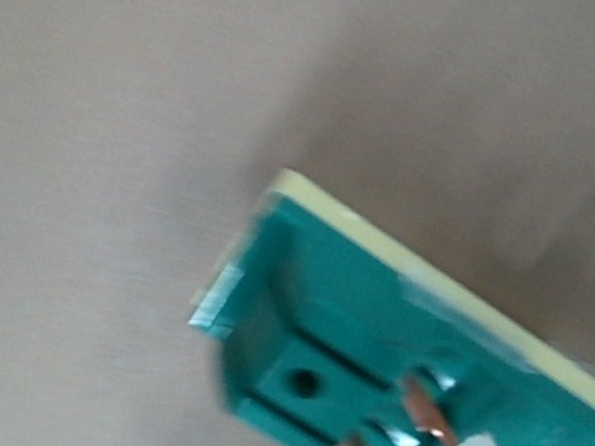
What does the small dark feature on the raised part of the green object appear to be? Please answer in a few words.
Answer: A small hole
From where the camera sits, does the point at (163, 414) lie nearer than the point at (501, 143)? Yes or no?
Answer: no
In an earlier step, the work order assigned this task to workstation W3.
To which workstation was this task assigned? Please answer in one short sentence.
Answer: The task was assigned to workstation W3.
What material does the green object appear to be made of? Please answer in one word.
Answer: Plastic
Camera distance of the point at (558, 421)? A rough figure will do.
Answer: 153 mm or so.
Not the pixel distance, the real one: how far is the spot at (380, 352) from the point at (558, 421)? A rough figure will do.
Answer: Around 52 mm.
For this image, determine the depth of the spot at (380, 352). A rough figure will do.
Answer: Its depth is about 140 mm.
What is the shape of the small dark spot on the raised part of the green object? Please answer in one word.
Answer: Round
